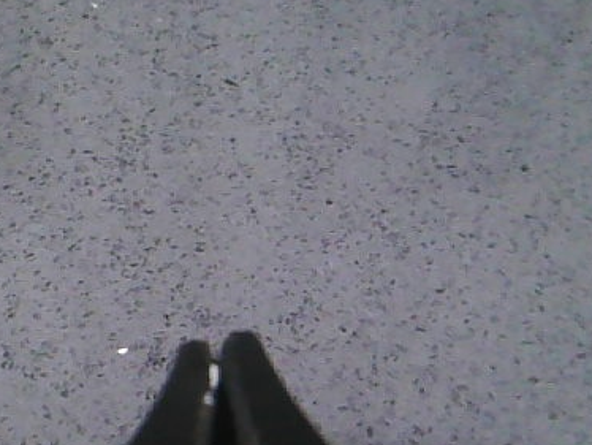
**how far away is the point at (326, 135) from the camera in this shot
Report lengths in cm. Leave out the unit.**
33.0

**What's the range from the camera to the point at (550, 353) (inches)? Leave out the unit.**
11.2

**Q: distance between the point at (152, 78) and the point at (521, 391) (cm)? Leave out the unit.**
19.3

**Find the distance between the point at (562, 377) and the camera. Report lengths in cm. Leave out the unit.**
27.9

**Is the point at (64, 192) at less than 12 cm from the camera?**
no

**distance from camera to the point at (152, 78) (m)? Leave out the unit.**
0.337

